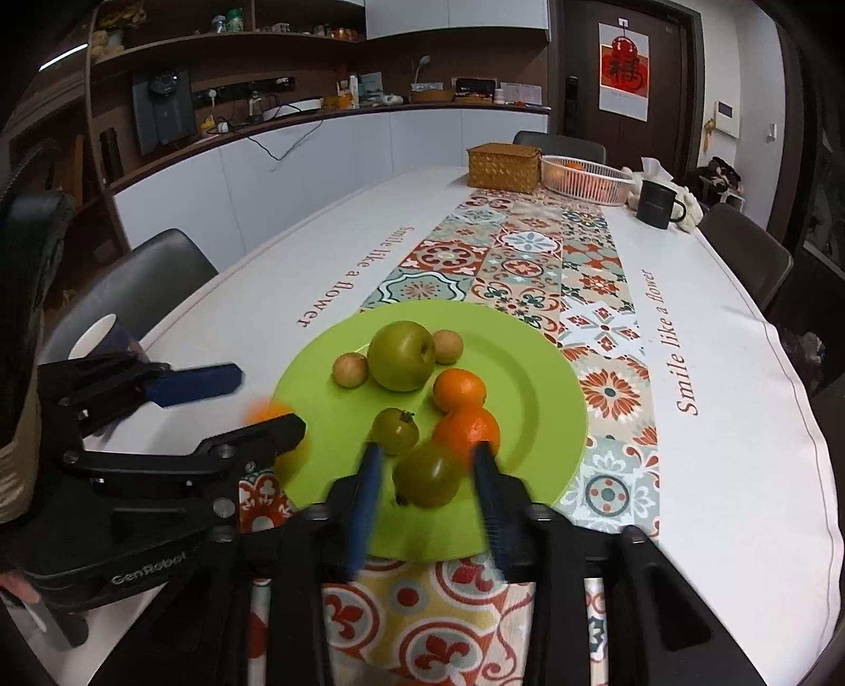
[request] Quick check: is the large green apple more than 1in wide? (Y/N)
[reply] Y.
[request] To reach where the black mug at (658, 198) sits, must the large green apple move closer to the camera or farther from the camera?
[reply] Farther.
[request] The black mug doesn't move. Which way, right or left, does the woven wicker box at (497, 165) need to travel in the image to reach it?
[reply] Right.
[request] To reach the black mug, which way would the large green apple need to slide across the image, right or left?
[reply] Right.
